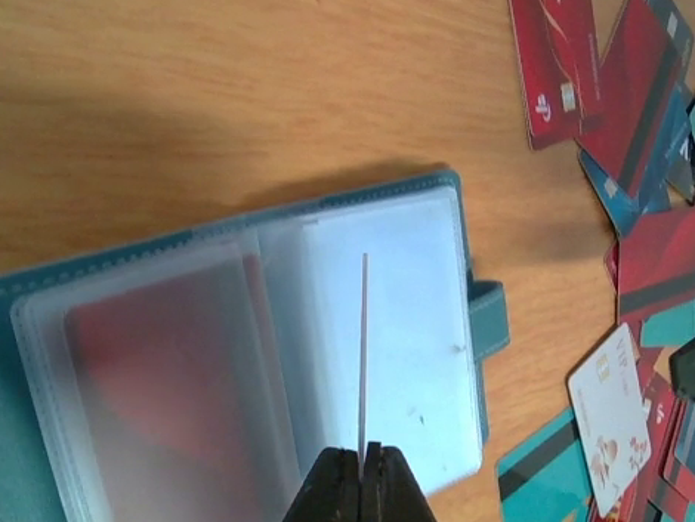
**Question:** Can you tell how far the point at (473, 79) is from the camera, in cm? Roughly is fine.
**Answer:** Roughly 21 cm from the viewpoint.

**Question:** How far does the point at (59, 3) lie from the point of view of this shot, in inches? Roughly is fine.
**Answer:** Around 5 in.

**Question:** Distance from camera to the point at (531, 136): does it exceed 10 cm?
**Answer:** yes

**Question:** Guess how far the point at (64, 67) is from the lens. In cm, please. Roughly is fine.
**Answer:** 13 cm or so.

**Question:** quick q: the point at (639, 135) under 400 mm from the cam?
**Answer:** yes

